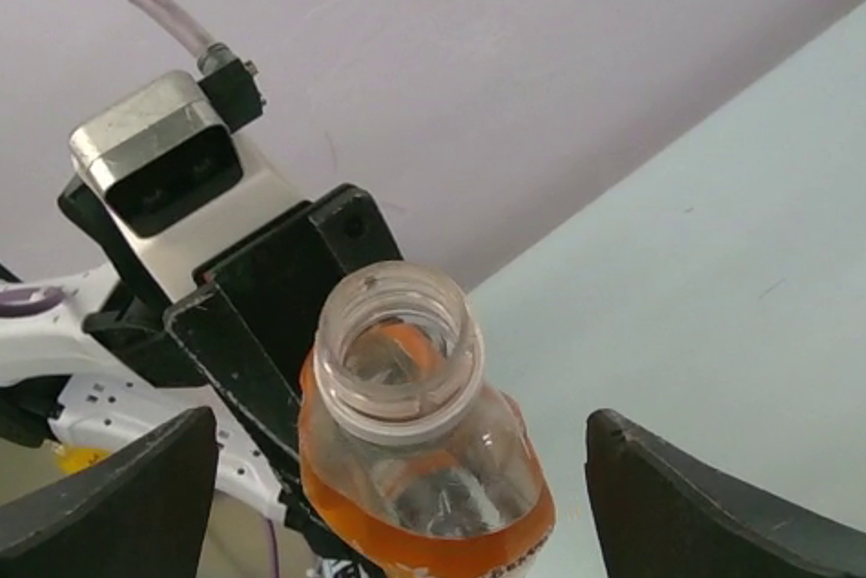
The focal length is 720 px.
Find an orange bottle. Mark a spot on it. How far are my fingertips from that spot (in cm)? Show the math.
Where the fingertips would meet: pixel (399, 421), depth ≈ 14.9 cm
Orange bottle: pixel (420, 467), depth ≈ 13.4 cm
Forward = object depth − fingertip depth = 13.4 − 14.9 = -1.5 cm
Right of the fingertips ≈ 0.4 cm
Down from the fingertips ≈ 0.7 cm
Total distance = √(forward² + right² + down²) = √((-1.5)² + 0.4² + 0.7²) = 1.7 cm
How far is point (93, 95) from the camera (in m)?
0.655
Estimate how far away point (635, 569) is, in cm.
11.6
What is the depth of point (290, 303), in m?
0.248
